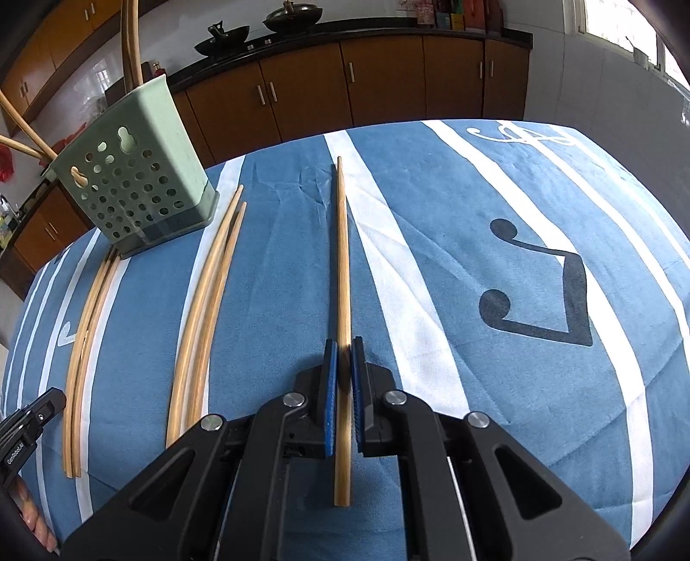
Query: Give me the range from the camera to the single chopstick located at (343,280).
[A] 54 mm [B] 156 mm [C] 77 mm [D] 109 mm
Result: [B] 156 mm
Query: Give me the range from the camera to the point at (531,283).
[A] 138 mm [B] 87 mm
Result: [A] 138 mm
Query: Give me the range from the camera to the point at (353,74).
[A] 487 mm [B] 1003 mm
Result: [B] 1003 mm
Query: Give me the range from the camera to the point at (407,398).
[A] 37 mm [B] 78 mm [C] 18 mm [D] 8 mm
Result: [B] 78 mm
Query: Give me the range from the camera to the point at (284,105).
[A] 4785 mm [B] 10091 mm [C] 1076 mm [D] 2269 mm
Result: [C] 1076 mm
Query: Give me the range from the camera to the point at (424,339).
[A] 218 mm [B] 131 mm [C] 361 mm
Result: [B] 131 mm
